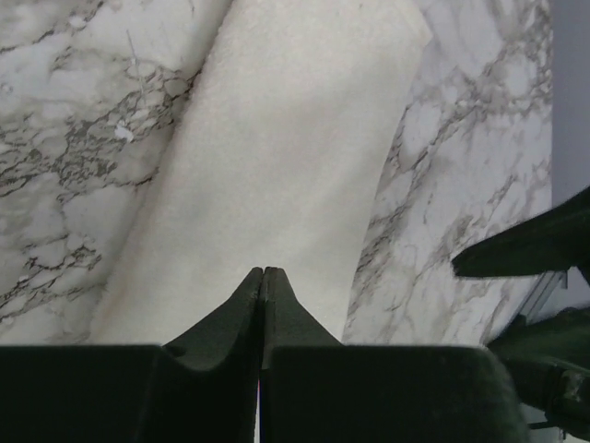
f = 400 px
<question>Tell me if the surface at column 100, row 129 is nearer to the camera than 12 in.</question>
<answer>yep</answer>
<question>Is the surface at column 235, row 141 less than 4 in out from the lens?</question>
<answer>nope</answer>
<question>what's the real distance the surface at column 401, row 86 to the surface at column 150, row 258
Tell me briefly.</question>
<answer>Close to 8.8 in.</answer>
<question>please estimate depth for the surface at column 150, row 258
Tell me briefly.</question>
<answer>Depth: 7.2 in.</answer>
